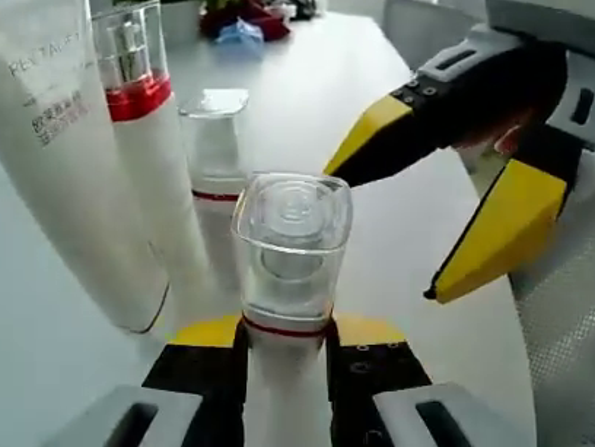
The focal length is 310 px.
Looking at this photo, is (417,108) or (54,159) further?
(417,108)

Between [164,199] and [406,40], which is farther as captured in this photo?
[406,40]

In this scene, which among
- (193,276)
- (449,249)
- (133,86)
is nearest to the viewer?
(133,86)

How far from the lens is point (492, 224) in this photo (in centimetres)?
7.2

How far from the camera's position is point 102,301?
0.363ft

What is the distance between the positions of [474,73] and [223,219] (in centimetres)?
13.3

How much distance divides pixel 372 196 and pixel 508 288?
14.4 cm

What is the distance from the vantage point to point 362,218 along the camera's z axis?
9.77 inches

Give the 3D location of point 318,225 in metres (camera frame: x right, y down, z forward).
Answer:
(0.005, 0.001, 0.075)

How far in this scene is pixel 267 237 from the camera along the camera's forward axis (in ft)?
0.236

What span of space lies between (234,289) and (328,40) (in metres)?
0.813

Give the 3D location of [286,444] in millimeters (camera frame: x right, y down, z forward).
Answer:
(-3, 113, 127)

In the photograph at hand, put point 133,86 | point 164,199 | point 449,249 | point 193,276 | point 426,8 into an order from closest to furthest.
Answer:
point 133,86
point 164,199
point 193,276
point 449,249
point 426,8

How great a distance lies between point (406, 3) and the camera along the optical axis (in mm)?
989

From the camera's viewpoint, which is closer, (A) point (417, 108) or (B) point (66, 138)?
(B) point (66, 138)

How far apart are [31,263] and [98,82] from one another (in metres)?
0.197

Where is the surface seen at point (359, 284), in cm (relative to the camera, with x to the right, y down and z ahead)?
(4.2, 4.1, 20.3)

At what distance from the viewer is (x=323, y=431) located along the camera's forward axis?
0.134 m

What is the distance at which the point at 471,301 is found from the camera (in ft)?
0.628

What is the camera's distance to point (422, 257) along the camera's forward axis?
0.220 meters

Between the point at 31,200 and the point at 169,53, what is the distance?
2.383 feet

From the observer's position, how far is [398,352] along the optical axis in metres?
0.085

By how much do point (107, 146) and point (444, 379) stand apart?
206 millimetres
